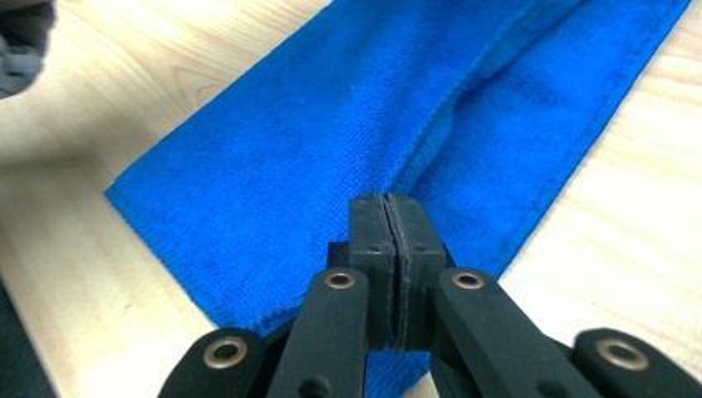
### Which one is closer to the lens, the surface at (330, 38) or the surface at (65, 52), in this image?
The surface at (330, 38).

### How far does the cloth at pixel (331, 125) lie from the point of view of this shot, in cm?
15.6 cm.

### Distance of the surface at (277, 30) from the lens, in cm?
21.1 cm.

